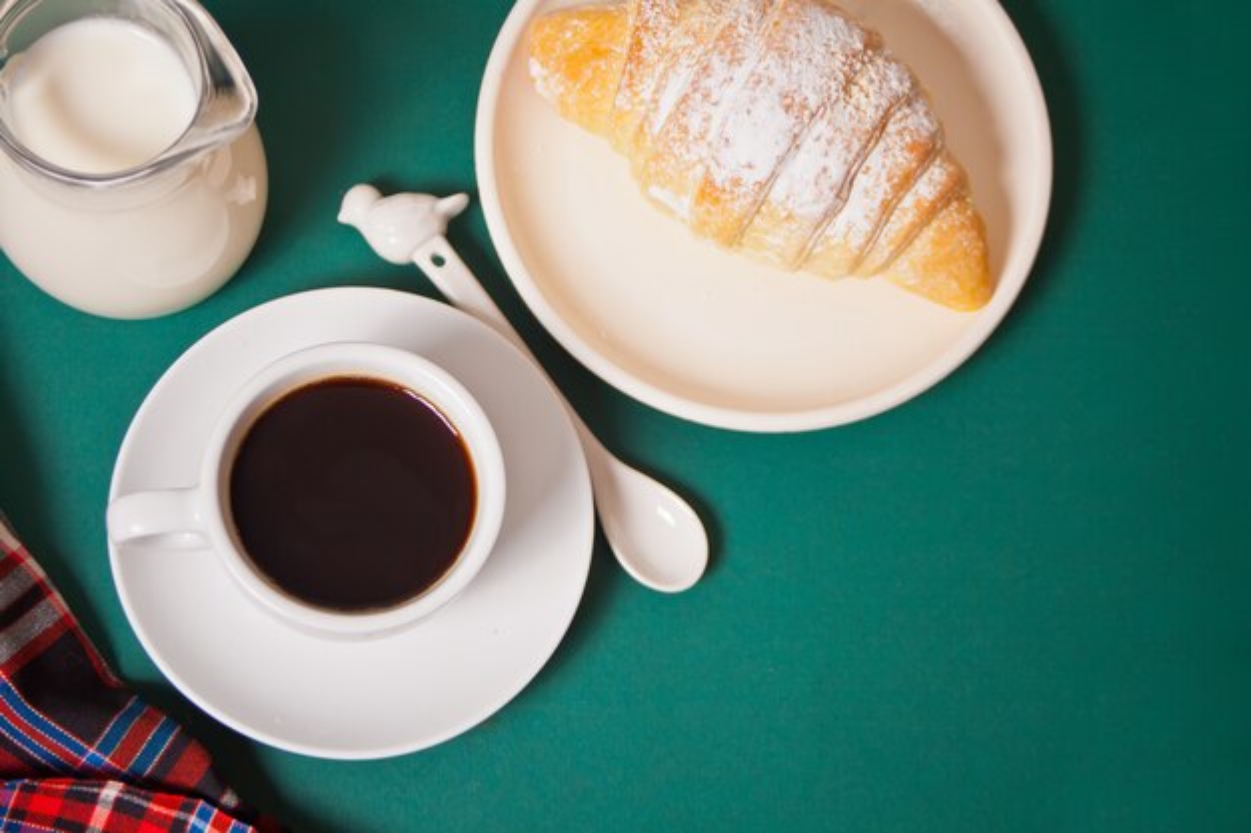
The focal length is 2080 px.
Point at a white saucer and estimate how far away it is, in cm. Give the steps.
Position in the image: (382, 668)
Edge pixels: (154, 656), (574, 436)
Span in pixels = √((574 − 154)² + (656 − 436)²) = 474 px
Real span ≈ 14.1 cm
Distance = focal length × real span / span in pixels = 2080 × 14.1 / 474 = 61.9 cm
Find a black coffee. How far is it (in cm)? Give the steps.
Position in the image: (352, 494)
Edge pixels: (230, 482), (474, 506)
Span in pixels = √((474 − 230)² + (506 − 482)²) = 245 px
Real span ≈ 6.9 cm
Distance = focal length × real span / span in pixels = 2080 × 6.9 / 245 = 58.6 cm
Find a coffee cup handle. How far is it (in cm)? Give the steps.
Position in the image: (156, 516)
Edge pixels: (106, 518), (202, 518)
Span in pixels = 202 − 106 = 96 px
Real span ≈ 2.6 cm
Distance = focal length × real span / span in pixels = 2080 × 2.6 / 96 = 56.3 cm
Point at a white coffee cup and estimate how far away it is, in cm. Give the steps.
Position in the image: (232, 430)
Edge pixels: (108, 522), (496, 450)
Span in pixels = √((496 − 108)² + (522 − 450)²) = 395 px
Real span ≈ 10.8 cm
Distance = focal length × real span / span in pixels = 2080 × 10.8 / 395 = 56.9 cm
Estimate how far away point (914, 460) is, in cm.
66.9
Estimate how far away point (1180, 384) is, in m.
0.679
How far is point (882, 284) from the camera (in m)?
0.657
